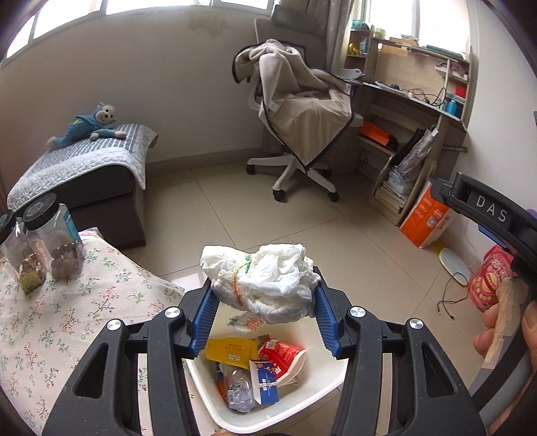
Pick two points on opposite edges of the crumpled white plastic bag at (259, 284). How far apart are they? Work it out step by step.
Actual size ~ 5.4 cm
Edges: (210, 286), (317, 283)
Size in pixels = sqrt((317 - 210)**2 + (286 - 283)**2) = 107 px
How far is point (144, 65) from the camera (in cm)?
69.9
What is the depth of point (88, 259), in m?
0.316
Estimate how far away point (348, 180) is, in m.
1.375
